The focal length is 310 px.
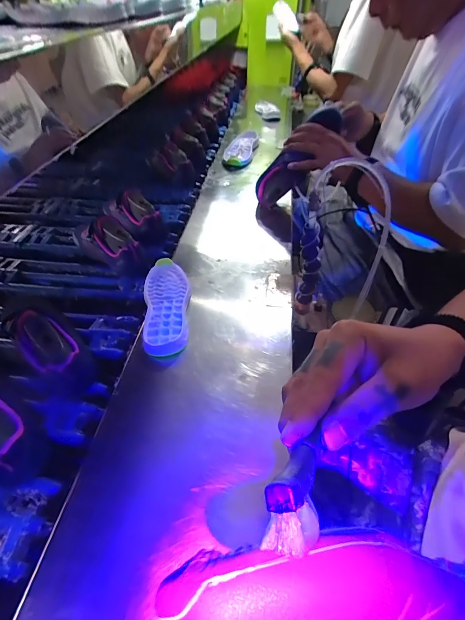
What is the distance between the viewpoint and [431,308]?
793 millimetres

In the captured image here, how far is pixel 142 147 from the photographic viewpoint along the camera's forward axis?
1.052 metres

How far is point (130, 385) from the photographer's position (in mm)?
429

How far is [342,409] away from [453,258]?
0.720m

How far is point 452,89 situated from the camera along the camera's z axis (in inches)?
21.11

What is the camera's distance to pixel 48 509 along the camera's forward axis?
0.354m

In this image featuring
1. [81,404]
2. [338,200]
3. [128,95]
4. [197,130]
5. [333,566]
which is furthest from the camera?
[128,95]

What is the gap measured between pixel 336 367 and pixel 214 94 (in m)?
1.562

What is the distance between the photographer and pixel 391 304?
2.645ft

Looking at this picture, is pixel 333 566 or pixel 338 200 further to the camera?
pixel 338 200

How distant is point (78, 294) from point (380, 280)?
690 mm

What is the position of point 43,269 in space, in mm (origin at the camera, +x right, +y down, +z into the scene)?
(-417, -88, 681)

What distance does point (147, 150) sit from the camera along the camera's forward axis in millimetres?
1034

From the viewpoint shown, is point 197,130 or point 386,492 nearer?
point 386,492

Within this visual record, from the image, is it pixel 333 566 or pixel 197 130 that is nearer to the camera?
pixel 333 566

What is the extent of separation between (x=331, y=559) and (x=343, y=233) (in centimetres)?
80.0

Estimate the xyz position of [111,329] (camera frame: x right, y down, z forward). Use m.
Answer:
(-0.213, 0.035, 0.543)

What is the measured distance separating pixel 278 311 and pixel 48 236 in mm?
601

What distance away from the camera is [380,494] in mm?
385

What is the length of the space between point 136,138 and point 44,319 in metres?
0.842

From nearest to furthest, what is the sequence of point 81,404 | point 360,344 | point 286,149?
point 360,344, point 81,404, point 286,149

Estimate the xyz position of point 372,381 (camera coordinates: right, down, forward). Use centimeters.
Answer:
(9.2, 4.7, 20.5)

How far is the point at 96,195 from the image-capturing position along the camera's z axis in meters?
0.982
